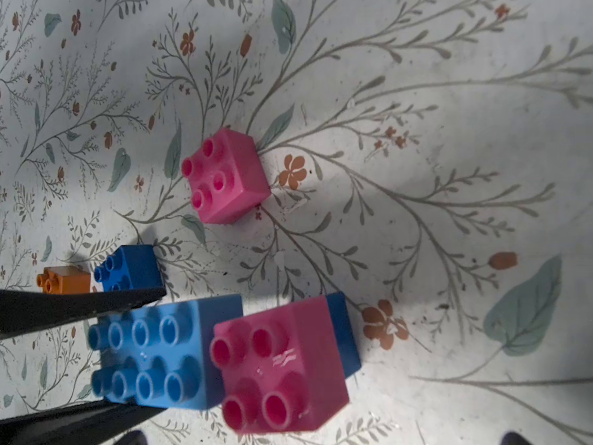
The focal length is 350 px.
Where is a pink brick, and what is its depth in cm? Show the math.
Pixel: (223, 171)
Edges: (191, 188), (260, 164)
Size in the image = sqrt((260 - 191)^2 + (188 - 164)^2) = 73 px
True size ≈ 3.5 cm
Depth = focal length * true size / size in the image = 350 * 3.5 / 73 = 16.8 cm
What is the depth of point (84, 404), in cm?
13.6
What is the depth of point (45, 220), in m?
0.307
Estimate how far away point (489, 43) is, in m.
0.119
